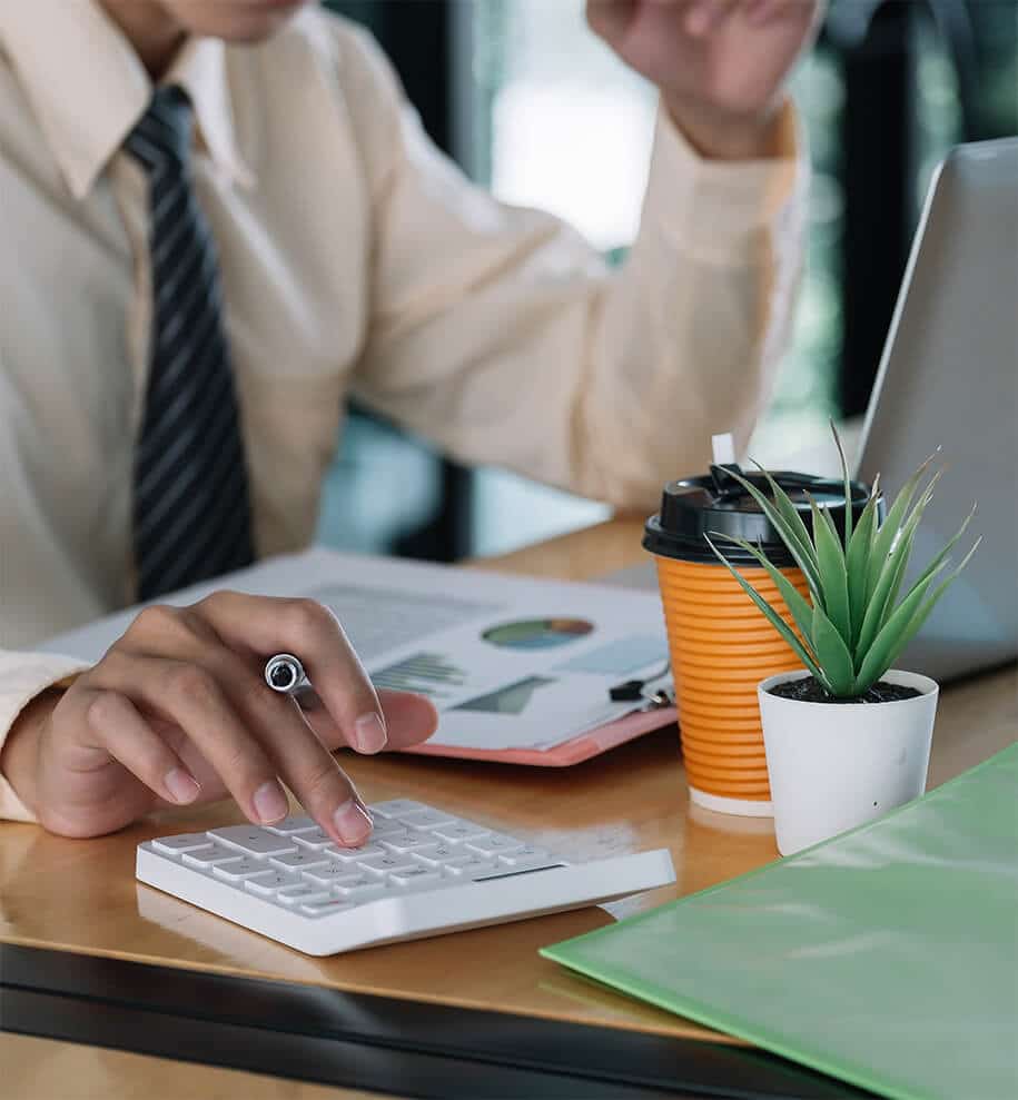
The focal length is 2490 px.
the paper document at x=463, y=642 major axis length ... 29 cm
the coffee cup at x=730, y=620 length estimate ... 13 cm
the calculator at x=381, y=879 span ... 19 cm
